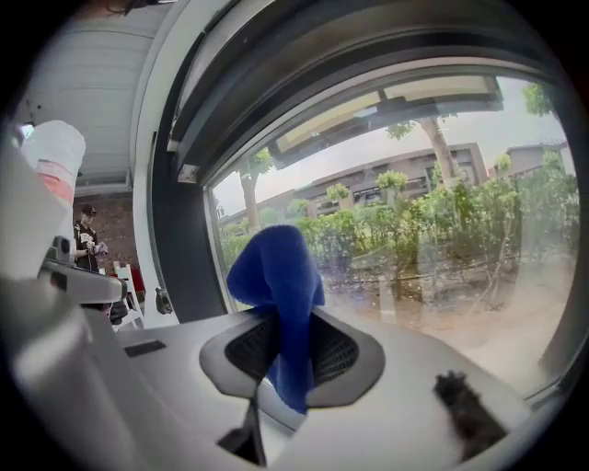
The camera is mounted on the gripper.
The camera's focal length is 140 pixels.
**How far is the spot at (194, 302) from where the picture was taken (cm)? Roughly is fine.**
26 cm

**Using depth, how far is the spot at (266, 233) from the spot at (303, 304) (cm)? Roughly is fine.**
5 cm

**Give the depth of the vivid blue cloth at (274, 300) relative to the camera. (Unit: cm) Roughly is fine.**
7 cm

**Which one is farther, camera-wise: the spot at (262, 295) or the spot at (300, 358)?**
the spot at (262, 295)

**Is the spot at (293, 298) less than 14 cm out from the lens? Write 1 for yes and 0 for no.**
1

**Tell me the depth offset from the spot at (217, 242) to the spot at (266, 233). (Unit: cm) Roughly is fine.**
-23 cm

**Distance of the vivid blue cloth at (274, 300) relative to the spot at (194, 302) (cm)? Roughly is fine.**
31 cm

